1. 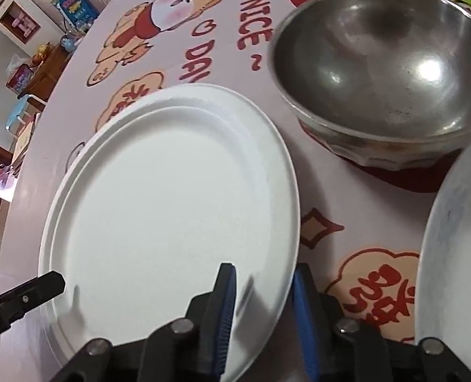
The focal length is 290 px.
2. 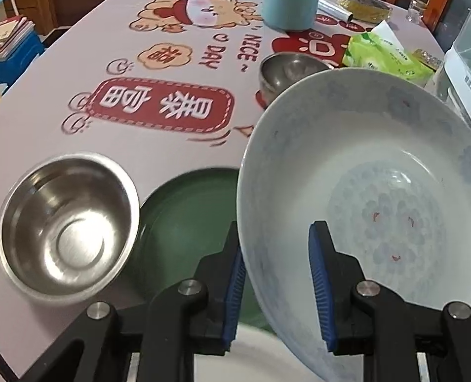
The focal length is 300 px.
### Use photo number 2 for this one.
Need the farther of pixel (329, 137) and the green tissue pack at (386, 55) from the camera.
the green tissue pack at (386, 55)

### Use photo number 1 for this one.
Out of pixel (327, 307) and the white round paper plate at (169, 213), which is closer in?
pixel (327, 307)

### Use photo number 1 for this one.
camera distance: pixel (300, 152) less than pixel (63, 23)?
yep

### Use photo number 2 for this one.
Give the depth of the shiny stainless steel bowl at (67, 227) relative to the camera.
approximately 283 millimetres

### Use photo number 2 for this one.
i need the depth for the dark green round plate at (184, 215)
approximately 294 millimetres

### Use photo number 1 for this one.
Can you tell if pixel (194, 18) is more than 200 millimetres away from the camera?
yep

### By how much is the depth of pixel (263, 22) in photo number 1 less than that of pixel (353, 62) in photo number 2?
226 millimetres

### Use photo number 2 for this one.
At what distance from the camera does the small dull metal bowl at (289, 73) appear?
approximately 378 millimetres

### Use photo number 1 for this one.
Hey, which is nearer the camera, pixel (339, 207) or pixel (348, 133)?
pixel (348, 133)

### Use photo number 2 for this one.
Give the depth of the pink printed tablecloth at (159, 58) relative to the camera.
approximately 450 millimetres

